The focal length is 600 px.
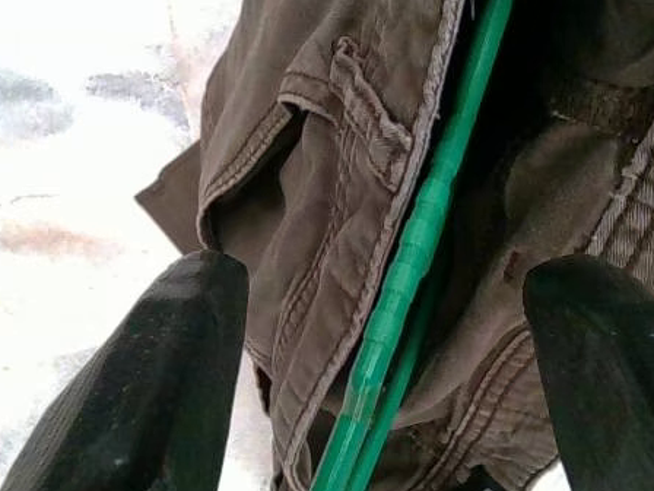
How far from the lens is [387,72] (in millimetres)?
112

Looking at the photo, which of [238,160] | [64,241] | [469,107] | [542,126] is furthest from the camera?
[64,241]

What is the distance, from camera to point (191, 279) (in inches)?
3.26

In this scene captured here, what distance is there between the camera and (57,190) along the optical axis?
0.745 meters

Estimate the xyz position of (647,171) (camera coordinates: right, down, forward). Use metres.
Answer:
(0.055, -0.013, 0.098)

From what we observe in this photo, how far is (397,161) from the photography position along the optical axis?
4.24 inches

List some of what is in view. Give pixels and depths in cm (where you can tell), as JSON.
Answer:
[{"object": "brown trousers", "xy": [310, 170], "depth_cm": 15.6}, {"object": "green plastic hanger", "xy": [421, 272]}]

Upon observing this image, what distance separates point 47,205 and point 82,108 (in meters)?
0.138

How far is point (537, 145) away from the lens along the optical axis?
0.112 m

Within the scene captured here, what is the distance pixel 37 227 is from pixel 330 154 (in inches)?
27.02

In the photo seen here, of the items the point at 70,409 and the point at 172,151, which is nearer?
the point at 70,409

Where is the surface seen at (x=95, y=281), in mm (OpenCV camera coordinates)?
(-284, 44, 727)

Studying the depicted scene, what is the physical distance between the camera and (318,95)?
0.484 feet

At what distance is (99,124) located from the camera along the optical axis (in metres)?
0.778

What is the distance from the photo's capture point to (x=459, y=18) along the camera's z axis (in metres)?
0.091

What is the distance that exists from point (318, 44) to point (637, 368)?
113 millimetres

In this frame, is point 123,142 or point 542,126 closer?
point 542,126
